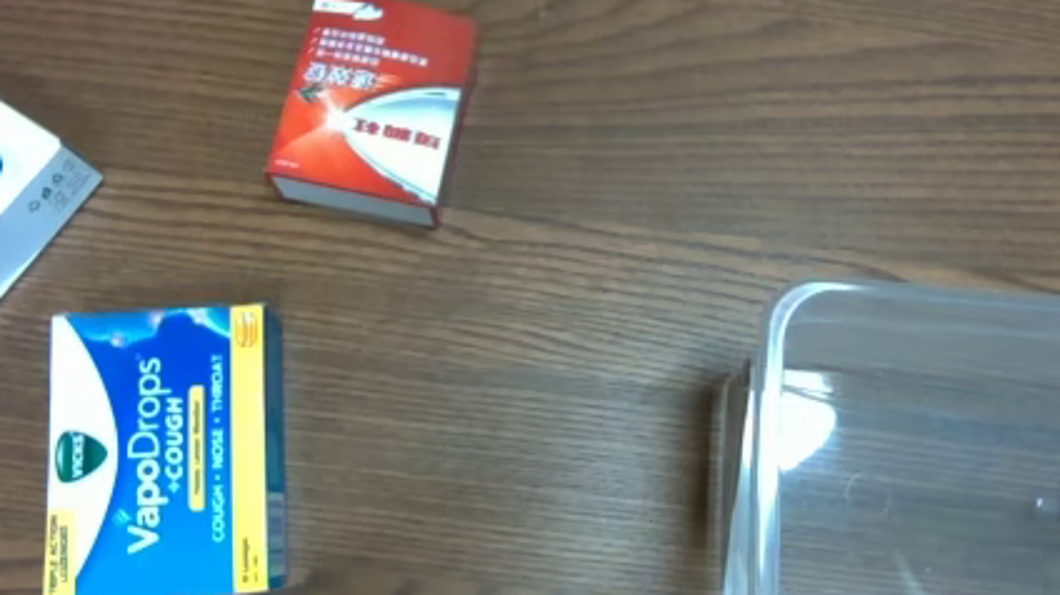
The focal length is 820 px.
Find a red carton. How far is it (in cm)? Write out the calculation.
Pixel: (378, 96)
Edges: (290, 87), (458, 124)
Span in pixels = sqrt((458 - 290)**2 + (124 - 87)**2) = 172 px
Actual span ~ 7.0 cm
Distance from the camera = focal length * actual span / span in pixels = 820 * 7.0 / 172 = 33.4 cm
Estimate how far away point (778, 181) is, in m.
0.382
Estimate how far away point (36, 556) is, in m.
0.320
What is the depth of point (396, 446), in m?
0.342
